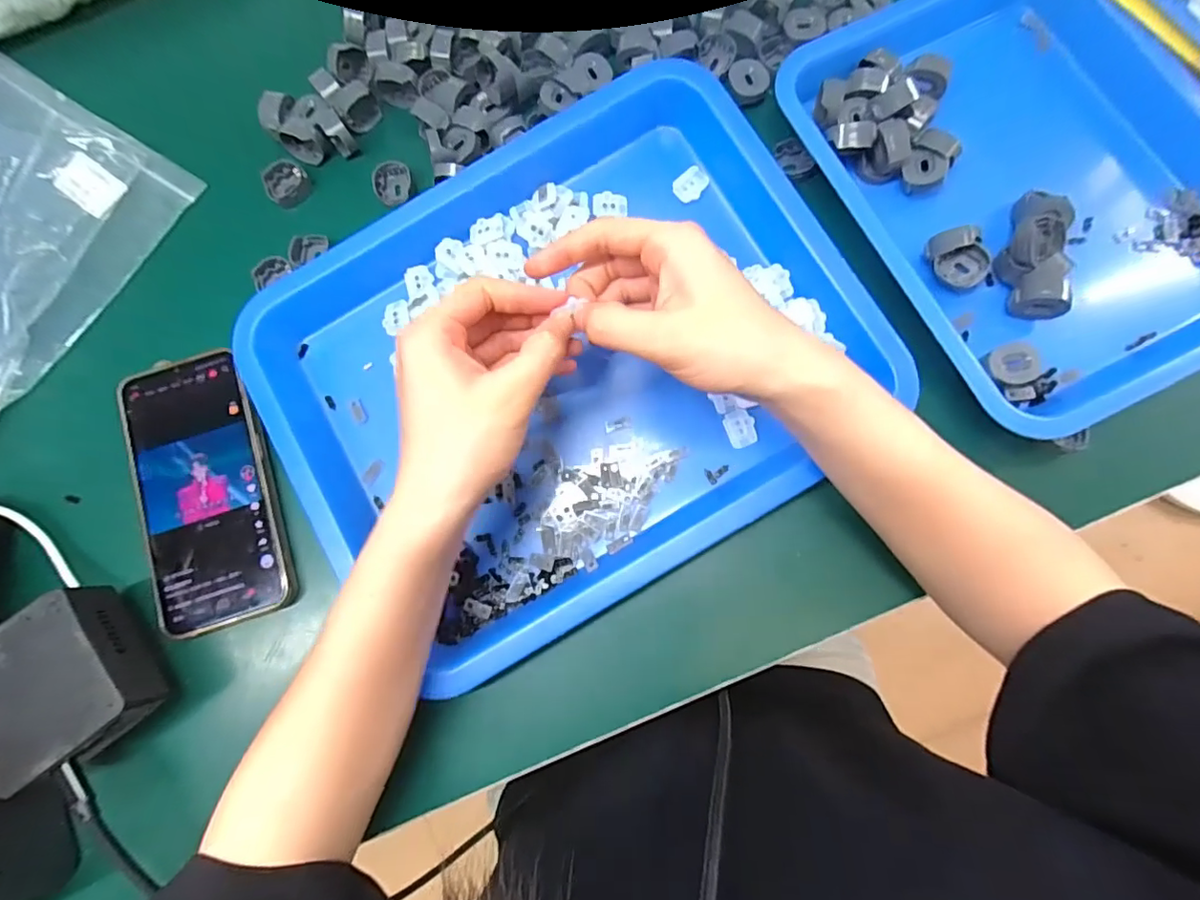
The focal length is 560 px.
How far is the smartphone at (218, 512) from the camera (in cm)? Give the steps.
Edges: (170, 362), (229, 626)
Real span across the view ≈ 16.2 cm
Span in the image = √((229 − 170)² + (626 − 362)²) = 271 px
Distance from the camera = focal length × real span / span in the image = 560 × 16.2 / 271 = 33.5 cm
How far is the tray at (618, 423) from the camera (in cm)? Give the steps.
Edges: (312, 528), (820, 226)
Real span across the view ≈ 34.4 cm
Span in the image = √((820 − 312)² + (528 − 226)²) = 591 px
Distance from the camera = focal length × real span / span in the image = 560 × 34.4 / 591 = 32.6 cm
